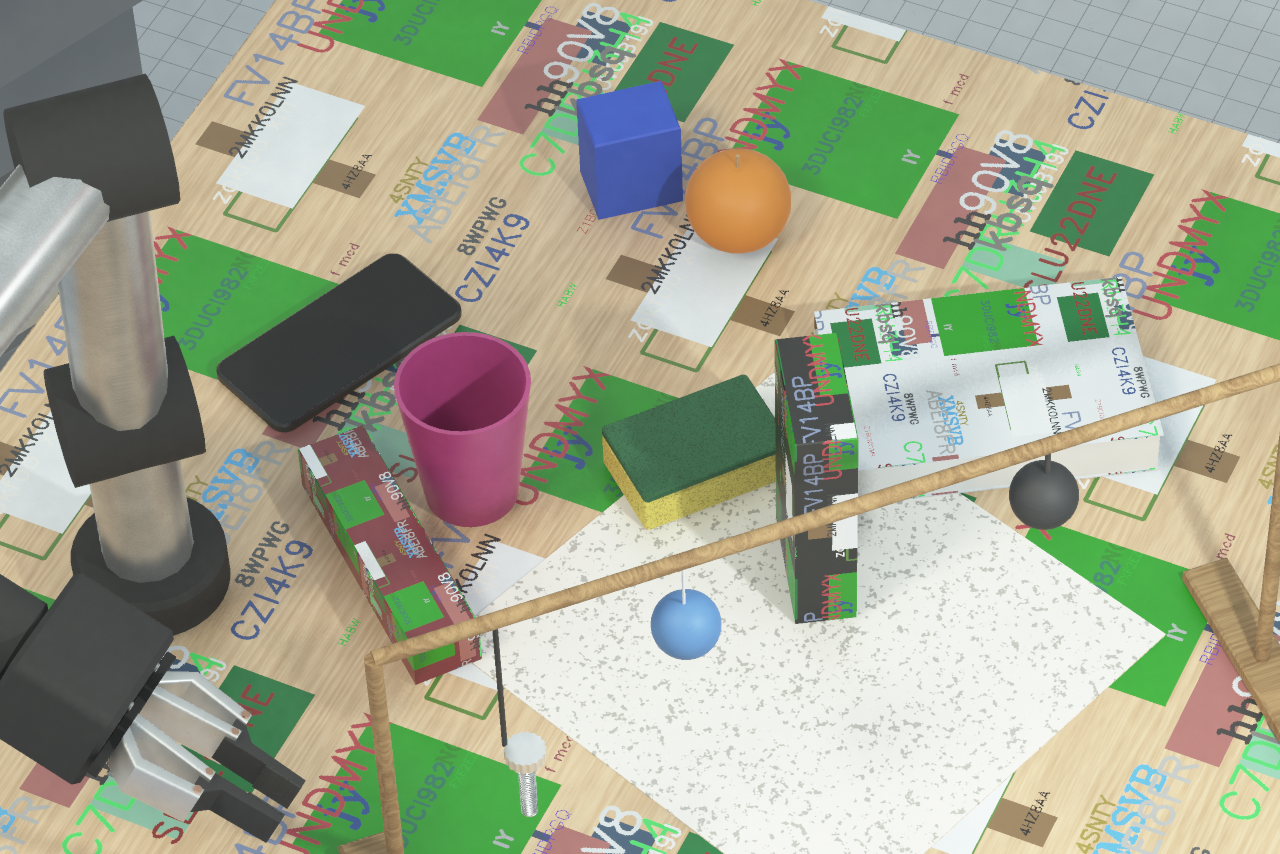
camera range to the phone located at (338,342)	10 feet
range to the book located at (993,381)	10 feet
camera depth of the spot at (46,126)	8 feet
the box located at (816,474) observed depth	9 feet
